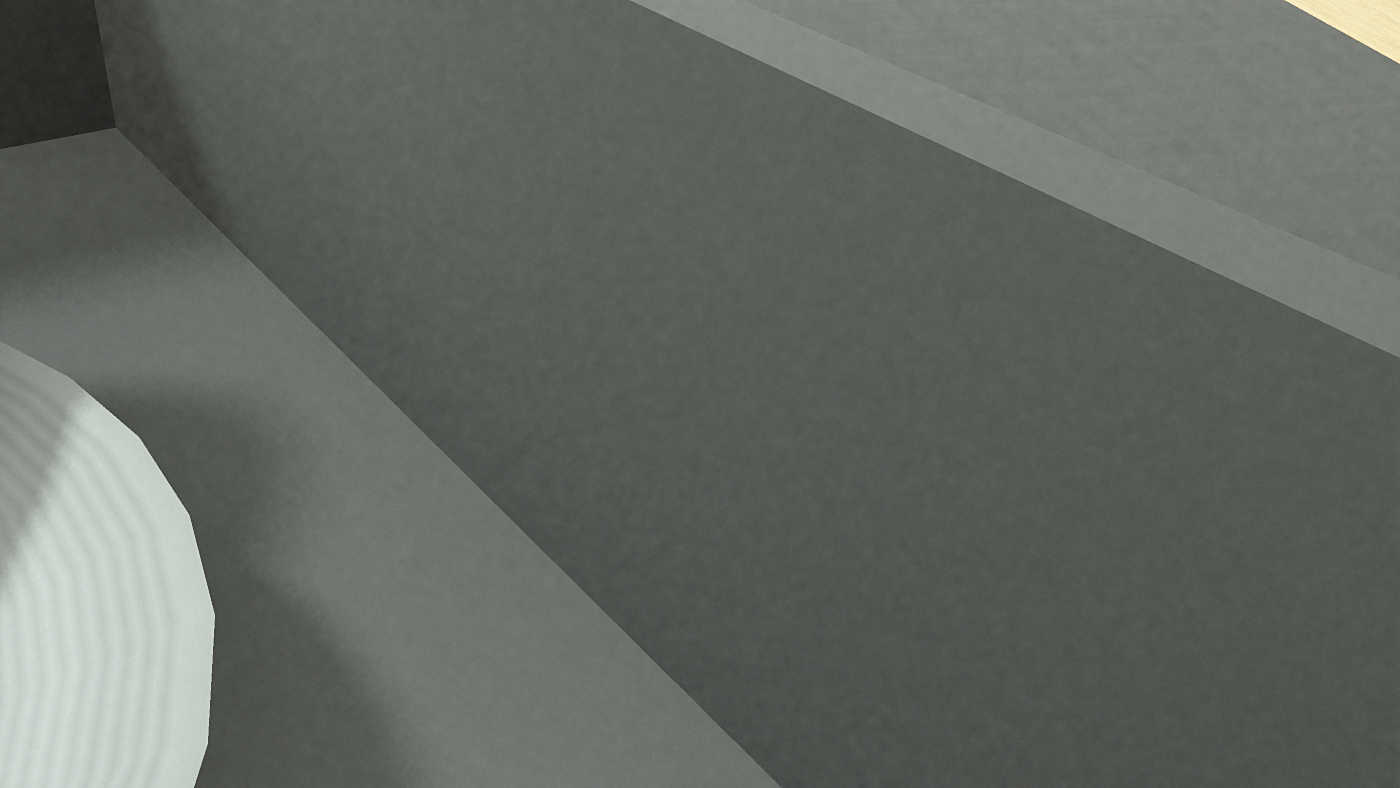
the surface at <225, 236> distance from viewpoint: 0.270 meters
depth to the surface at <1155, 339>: 0.102 meters
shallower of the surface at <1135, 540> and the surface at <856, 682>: The surface at <1135, 540>
